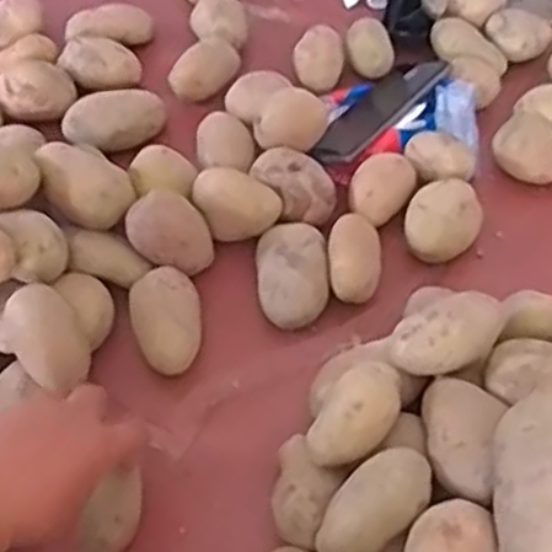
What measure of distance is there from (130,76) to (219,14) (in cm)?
10.6

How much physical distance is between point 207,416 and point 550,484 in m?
0.26

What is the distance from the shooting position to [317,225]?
68.8 cm

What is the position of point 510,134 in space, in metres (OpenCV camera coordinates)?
(0.196, -0.118, 0.712)

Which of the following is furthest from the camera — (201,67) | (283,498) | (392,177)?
(201,67)

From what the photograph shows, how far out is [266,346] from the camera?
0.65 meters

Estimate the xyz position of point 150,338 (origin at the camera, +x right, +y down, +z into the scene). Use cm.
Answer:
(-9.1, 4.5, 61.3)

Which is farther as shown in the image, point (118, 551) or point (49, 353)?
point (49, 353)

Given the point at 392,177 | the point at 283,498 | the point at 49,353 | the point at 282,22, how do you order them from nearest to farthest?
the point at 283,498 → the point at 49,353 → the point at 392,177 → the point at 282,22

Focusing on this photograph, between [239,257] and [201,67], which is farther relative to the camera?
[201,67]

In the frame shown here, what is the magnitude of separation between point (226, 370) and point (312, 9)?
43.6 cm

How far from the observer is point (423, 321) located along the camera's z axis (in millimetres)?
545

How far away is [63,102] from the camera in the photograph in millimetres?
784

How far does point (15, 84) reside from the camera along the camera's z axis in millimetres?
775

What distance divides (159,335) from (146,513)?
0.12m

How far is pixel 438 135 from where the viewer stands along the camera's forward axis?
713 mm

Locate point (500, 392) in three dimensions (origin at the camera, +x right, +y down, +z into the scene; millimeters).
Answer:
(142, 74, 534)

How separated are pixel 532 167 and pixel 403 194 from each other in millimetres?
112

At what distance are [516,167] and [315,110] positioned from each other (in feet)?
0.57

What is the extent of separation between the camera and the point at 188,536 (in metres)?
0.55

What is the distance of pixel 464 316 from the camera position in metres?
0.54

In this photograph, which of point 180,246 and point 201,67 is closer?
point 180,246

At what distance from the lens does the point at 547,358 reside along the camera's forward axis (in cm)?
54.0
